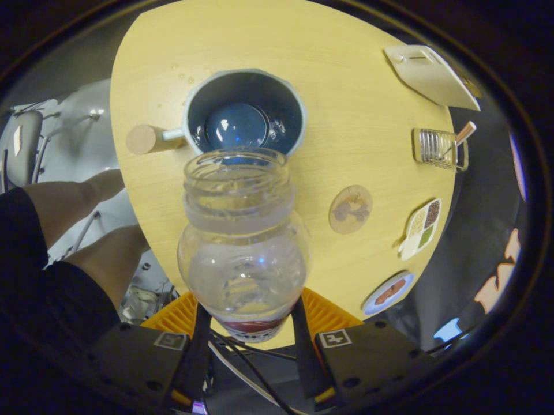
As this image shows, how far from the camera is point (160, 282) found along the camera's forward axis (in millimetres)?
1155

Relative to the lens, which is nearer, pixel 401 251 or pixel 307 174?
pixel 307 174

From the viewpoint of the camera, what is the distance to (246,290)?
0.076 metres

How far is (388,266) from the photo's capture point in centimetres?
38.6

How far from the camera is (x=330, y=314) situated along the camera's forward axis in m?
0.094

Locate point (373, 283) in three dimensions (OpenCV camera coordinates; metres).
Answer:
(0.249, 0.212, 0.396)

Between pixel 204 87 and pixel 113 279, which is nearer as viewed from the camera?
pixel 204 87

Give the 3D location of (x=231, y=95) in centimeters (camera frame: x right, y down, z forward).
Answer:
(-3.5, -11.1, 13.2)

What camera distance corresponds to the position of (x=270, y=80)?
0.101 meters

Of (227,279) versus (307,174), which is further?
(307,174)

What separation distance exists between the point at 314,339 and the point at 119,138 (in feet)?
0.982

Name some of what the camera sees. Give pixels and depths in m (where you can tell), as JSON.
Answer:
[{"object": "open-mouthed bottle", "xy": [243, 242], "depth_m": 0.074}, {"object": "coaster", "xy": [350, 209], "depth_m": 0.286}, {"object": "counter", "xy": [341, 98], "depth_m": 0.219}, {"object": "cup", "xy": [244, 112]}]

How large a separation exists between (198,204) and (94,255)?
0.463 m

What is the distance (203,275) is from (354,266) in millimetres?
343

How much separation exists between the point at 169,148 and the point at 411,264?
24.87 inches

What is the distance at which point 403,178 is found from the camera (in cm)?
29.5

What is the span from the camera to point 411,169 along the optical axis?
295 millimetres

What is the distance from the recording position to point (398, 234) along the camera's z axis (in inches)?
13.66
